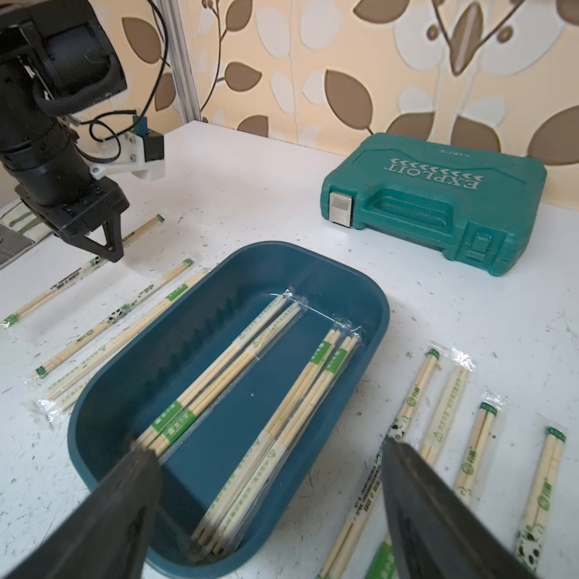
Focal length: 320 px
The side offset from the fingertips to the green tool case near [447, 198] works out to 0.219m right.
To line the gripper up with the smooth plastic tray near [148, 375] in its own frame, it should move 0.105m left and 0.110m down.
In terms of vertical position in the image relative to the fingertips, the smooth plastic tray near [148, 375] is further up.
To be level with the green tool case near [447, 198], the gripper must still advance 0.333m.
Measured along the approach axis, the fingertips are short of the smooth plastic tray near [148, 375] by 0.163m.
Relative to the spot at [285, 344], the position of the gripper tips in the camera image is lower.
